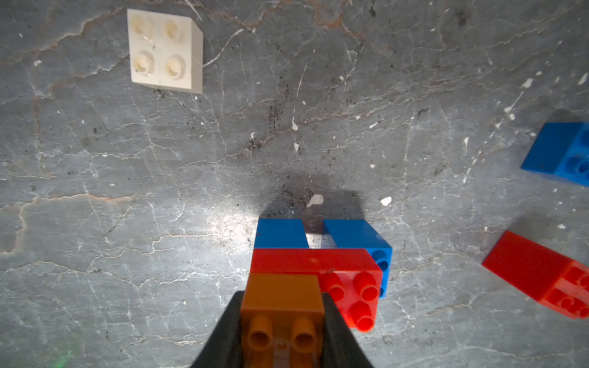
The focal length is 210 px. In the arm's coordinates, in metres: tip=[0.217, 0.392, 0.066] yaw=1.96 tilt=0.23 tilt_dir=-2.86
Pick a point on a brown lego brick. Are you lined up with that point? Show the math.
Brown lego brick: at (282, 286)
Going straight down, the gripper lands at: (285, 302)
Error right in the image ≈ -0.002 m
Error up in the image ≈ 0.012 m
Image right, in the arm's axes = (cos(yaw), sin(yaw)) = (cos(1.96), sin(1.96)) = (-0.379, 0.925)
Image up, in the arm's axes = (-sin(yaw), cos(yaw)) = (-0.925, -0.379)
Move = error right × image right + error up × image up = -0.002 × (-0.379, 0.925) + 0.012 × (-0.925, -0.379) = (-0.010, -0.006) m
Target = tip + move = (0.217, 0.392) + (-0.010, -0.006) = (0.207, 0.386) m
Length of the move = √((-0.010)² + (-0.006)²) = 0.012 m
Lined up (within 0.02 m)? 0.012 < 0.02, so yes
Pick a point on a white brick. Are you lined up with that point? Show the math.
White brick: at (164, 48)
Going straight down, the gripper lands at: (285, 302)
Error right in the image ≈ -0.062 m
Error up in the image ≈ 0.110 m
Image right, in the arm's axes = (cos(yaw), sin(yaw)) = (cos(1.96), sin(1.96)) = (-0.379, 0.925)
Image up, in the arm's axes = (-sin(yaw), cos(yaw)) = (-0.925, -0.379)
Move = error right × image right + error up × image up = -0.062 × (-0.379, 0.925) + 0.110 × (-0.925, -0.379) = (-0.078, -0.099) m
Target = tip + move = (0.217, 0.392) + (-0.078, -0.099) = (0.139, 0.293) m
Length of the move = √((-0.078)² + (-0.099)²) = 0.126 m
Lined up (within 0.02 m)? 0.126 ≥ 0.02, so no
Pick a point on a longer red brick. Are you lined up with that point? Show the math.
Longer red brick: at (318, 263)
Going straight down, the gripper lands at: (285, 302)
Error right in the image ≈ 0.017 m
Error up in the image ≈ 0.010 m
Image right, in the arm's axes = (cos(yaw), sin(yaw)) = (cos(1.96), sin(1.96)) = (-0.379, 0.925)
Image up, in the arm's axes = (-sin(yaw), cos(yaw)) = (-0.925, -0.379)
Move = error right × image right + error up × image up = 0.017 × (-0.379, 0.925) + 0.010 × (-0.925, -0.379) = (-0.016, 0.012) m
Target = tip + move = (0.217, 0.392) + (-0.016, 0.012) = (0.201, 0.404) m
Length of the move = √((-0.016)² + 0.012²) = 0.02000 m
Lined up (within 0.02 m)? 0.02000 ≥ 0.02, so no
